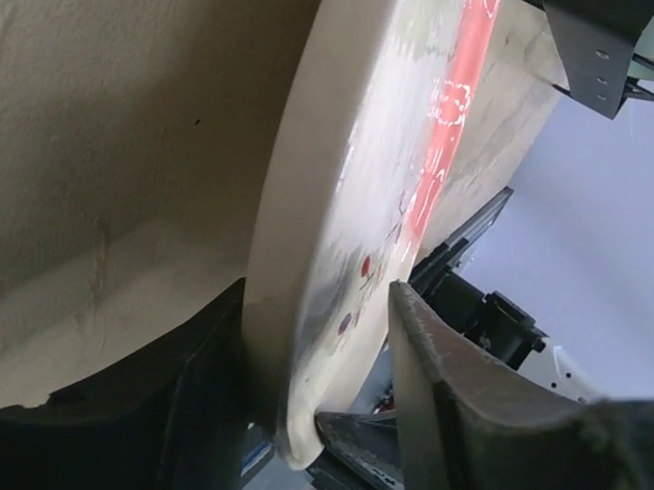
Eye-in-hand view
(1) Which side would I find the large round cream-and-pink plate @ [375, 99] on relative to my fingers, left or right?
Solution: right
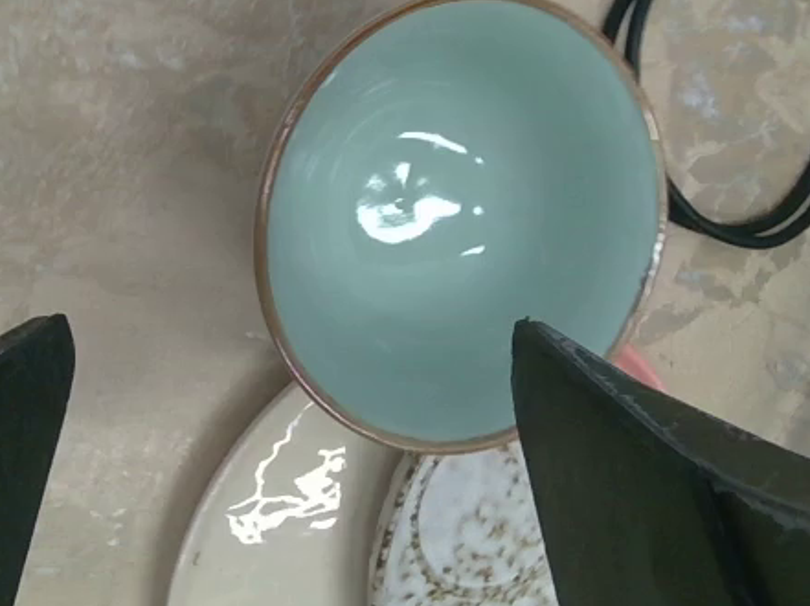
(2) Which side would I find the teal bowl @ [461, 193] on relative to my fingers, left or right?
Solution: right
